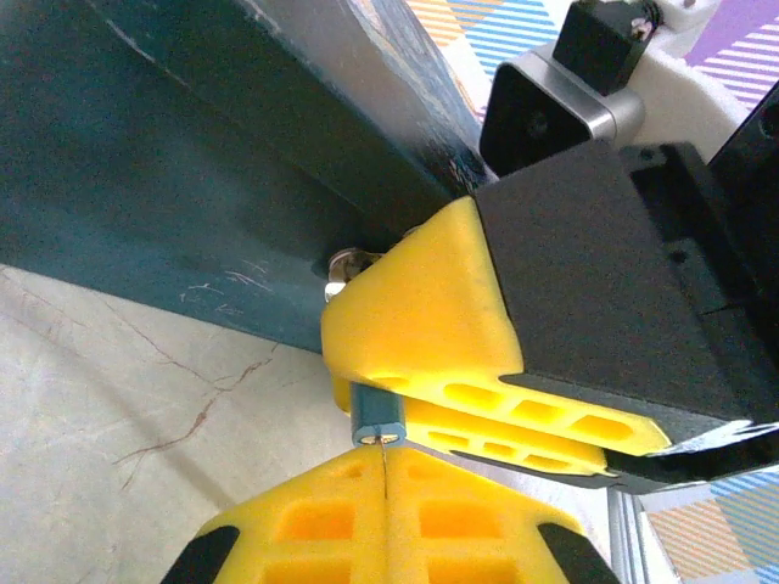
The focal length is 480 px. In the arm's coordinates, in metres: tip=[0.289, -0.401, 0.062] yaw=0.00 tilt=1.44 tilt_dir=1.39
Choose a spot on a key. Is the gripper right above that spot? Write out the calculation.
Key: pixel (382, 455)
Spot straight below the gripper: (386, 474)
Offset right in the image ≈ -0.008 m
Offset up in the image ≈ -0.002 m
Image right, in the arm's axes = (cos(yaw), sin(yaw)) = (cos(0.00), sin(0.00)) = (1.000, 0.000)
Image up, in the arm's axes = (-sin(yaw), cos(yaw)) = (0.000, 1.000)
Move = offset right × image right + offset up × image up = -0.008 × (1.000, 0.000) + (-0.002) × (0.000, 1.000) = (-0.008, -0.002) m
Goal = tip + move = (0.289, -0.401) + (-0.008, -0.002) = (0.281, -0.403) m
Length of the move = √((-0.008)² + (-0.002)²) = 0.008 m
Lined up (within 0.02 m)? 0.008 < 0.02, so yes
